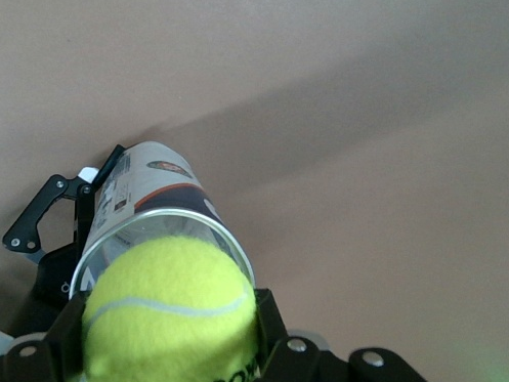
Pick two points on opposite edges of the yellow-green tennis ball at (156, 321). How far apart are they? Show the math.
Physical span ≈ 5.9 cm
Opposite edges: (83, 321), (255, 321)
Apparent span = 255 − 83 = 172 px
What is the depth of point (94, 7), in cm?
31.5
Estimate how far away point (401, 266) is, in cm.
41.0
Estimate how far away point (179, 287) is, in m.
0.126
